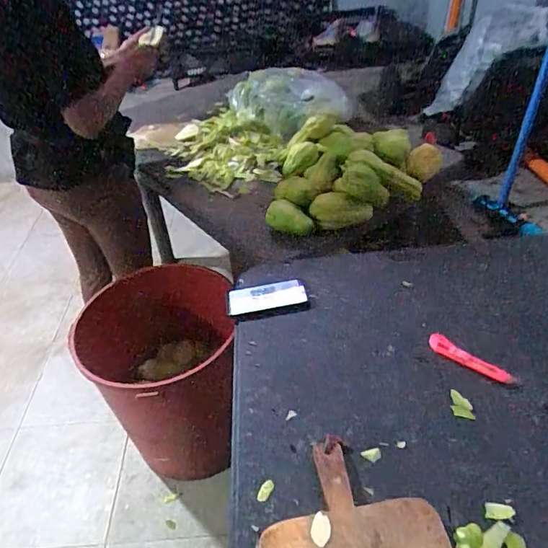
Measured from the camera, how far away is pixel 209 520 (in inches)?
52.14

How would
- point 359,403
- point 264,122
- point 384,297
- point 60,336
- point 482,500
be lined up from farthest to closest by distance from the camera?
point 60,336 → point 264,122 → point 384,297 → point 359,403 → point 482,500

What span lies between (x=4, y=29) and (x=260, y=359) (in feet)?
3.149

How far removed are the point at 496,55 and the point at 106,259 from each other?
1.828 metres

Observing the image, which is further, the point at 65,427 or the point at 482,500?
the point at 65,427

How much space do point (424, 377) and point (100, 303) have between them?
1060 millimetres

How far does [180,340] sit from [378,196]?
761mm

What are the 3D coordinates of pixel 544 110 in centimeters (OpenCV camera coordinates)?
(122.2, -73.9, 209.8)

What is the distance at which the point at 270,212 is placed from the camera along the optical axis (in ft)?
3.594

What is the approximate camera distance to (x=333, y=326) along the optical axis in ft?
2.898

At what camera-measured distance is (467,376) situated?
30.88 inches

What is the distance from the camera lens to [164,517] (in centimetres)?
134.5

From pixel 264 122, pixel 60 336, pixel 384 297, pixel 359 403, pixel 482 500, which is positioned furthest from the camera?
pixel 60 336

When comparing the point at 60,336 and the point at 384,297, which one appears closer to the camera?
the point at 384,297

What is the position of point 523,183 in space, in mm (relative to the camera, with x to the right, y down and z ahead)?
(1177, -426, 2184)

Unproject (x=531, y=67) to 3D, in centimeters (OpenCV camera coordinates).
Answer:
(100.5, -80.8, 181.4)

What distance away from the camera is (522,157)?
2.113 m

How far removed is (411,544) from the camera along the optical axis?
1.896ft

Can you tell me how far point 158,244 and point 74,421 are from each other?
0.981 m

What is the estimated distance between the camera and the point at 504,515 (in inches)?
24.03

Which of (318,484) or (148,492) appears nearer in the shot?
(318,484)

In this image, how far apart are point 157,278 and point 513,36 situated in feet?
5.750

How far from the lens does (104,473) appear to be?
1.448 m
